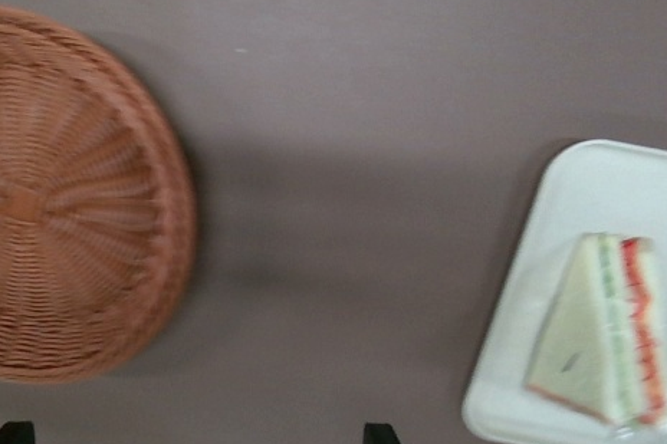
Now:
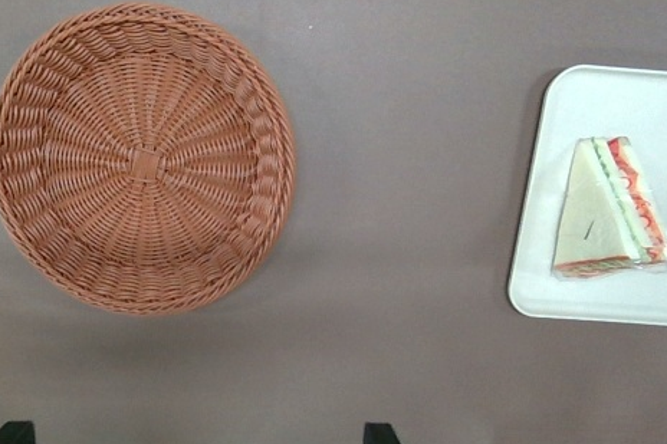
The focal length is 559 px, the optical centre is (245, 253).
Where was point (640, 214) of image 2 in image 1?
[640, 359]
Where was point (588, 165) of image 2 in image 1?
[587, 274]
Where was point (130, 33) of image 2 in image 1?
[0, 43]
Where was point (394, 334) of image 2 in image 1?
[318, 429]
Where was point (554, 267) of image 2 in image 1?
[526, 386]
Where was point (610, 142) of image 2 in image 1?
[625, 244]
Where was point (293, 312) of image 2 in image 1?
[200, 389]
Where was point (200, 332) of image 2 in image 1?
[91, 395]
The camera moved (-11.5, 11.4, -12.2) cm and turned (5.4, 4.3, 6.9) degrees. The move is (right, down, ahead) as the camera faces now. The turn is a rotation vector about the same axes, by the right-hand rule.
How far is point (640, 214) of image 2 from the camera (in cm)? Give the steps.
Same point in image 1: (640, 359)
Lens distortion: small
With the camera's turn undone = (640, 359) rotated by (-5.4, -4.3, -6.9) degrees = (599, 363)
Shift in y = 363 - 214 = 149 px
Pixels from centre = 363 - 253 = 110 px
Depth = (focal length · move down - pixels from centre · move ahead) / shift = (559 · 11.4 - 110 · (-12.2)) / 149 = (6372.6 - (-1342)) / 149 = 7714.6 / 149 = 51.8 cm
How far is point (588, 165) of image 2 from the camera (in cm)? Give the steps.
Same point in image 1: (587, 274)
Lens distortion: small
With the camera's turn undone = (587, 274) rotated by (-5.4, -4.3, -6.9) degrees = (536, 288)
Shift in y = 288 - 165 = 123 px
Pixels from centre = 288 - 253 = 35 px
Depth = (focal length · move down - pixels from centre · move ahead) / shift = (559 · 11.4 - 35 · (-12.2)) / 123 = (6372.6 - (-427)) / 123 = 6799.6 / 123 = 55.3 cm
